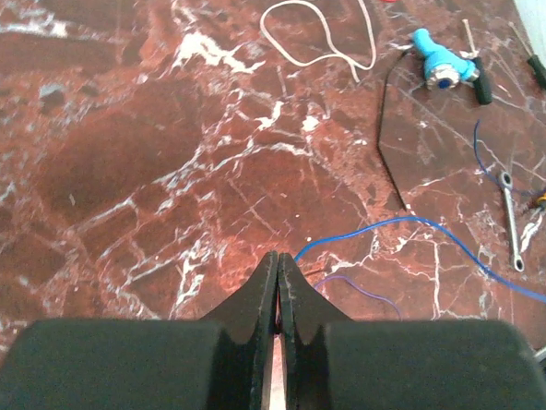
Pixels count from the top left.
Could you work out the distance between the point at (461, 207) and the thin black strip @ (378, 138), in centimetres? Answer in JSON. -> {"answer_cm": 14.3}
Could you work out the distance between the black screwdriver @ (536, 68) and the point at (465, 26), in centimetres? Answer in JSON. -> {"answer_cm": 16.5}
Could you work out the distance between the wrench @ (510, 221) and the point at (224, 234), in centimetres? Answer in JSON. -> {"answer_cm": 39.6}
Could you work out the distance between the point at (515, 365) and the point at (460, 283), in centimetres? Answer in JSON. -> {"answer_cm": 43.5}
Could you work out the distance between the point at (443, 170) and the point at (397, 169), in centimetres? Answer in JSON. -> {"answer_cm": 7.7}
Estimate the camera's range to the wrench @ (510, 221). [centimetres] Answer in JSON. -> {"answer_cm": 47.4}
